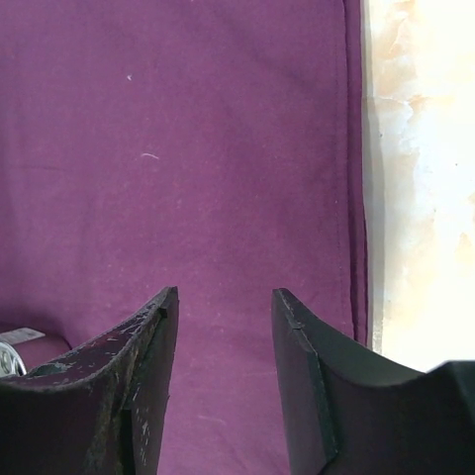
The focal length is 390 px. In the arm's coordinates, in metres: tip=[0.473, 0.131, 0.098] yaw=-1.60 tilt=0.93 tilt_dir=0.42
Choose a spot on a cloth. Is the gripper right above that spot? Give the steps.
Cloth: at (166, 142)
Going straight down, the gripper lands at: (293, 271)
Offset right in the image ≈ -0.084 m
Offset up in the image ≈ 0.075 m
Image right, in the arm's axes = (cos(yaw), sin(yaw)) = (cos(-1.60), sin(-1.60)) = (-0.029, -1.000)
Image up, in the arm's axes = (-sin(yaw), cos(yaw)) = (1.000, -0.029)
Move = offset right × image right + offset up × image up = -0.084 × (-0.029, -1.000) + 0.075 × (1.000, -0.029) = (0.077, 0.082) m
Target = tip + move = (0.473, 0.131) + (0.077, 0.082) = (0.550, 0.213) m
Length of the move = √(0.077² + 0.082²) = 0.112 m
Lined up (within 0.02 m)? 0.112 ≥ 0.02, so no
